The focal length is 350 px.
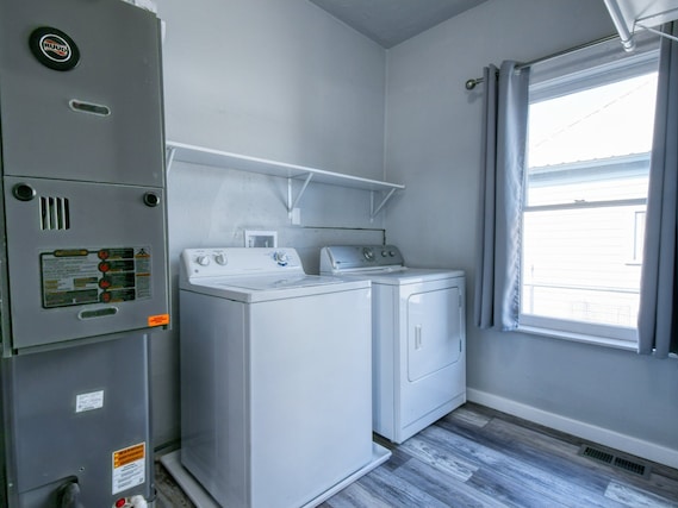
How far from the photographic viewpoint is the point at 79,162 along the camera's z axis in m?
0.87

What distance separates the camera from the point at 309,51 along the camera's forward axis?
2.39 meters

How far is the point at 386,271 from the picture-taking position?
2421 millimetres

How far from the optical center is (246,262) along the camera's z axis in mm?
1862

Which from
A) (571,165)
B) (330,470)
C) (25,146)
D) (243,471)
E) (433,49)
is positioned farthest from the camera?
(433,49)

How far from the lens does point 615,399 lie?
6.45 ft

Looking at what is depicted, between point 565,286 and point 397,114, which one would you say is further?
point 397,114

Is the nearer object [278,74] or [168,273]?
[168,273]

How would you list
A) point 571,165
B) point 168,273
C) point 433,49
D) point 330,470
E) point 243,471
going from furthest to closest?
point 433,49, point 571,165, point 330,470, point 243,471, point 168,273

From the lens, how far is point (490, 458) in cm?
184

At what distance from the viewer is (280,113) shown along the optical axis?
2253mm

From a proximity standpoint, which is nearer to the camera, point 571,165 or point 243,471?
point 243,471

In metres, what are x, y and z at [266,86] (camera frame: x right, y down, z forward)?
(-0.46, -1.05, 2.16)

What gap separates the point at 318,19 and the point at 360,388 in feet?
7.91

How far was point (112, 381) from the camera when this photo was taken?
3.34 feet

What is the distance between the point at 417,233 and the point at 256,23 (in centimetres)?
179

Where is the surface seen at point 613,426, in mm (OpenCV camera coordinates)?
(1490, 942, 1973)

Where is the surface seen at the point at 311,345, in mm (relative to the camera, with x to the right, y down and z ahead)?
(-118, 384, 1457)

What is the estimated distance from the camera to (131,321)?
3.15 feet

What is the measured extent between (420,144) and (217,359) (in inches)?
84.8

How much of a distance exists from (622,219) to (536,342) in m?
0.84

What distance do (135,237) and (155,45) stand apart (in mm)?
563

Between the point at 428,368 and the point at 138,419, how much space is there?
1543 mm
